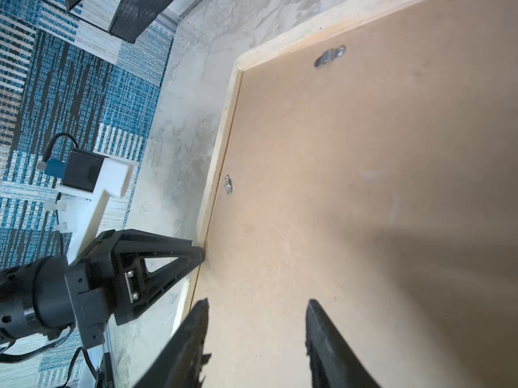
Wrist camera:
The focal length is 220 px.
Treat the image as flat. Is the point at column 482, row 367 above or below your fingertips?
In the image, the point at column 482, row 367 is below the fingertips.

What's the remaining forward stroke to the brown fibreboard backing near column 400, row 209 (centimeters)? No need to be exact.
4 centimeters forward.

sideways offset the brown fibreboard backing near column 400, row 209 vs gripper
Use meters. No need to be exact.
0.08 meters to the right, approximately.

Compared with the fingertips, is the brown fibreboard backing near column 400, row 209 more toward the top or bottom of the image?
The brown fibreboard backing near column 400, row 209 is closer to the top edge than the fingertips.

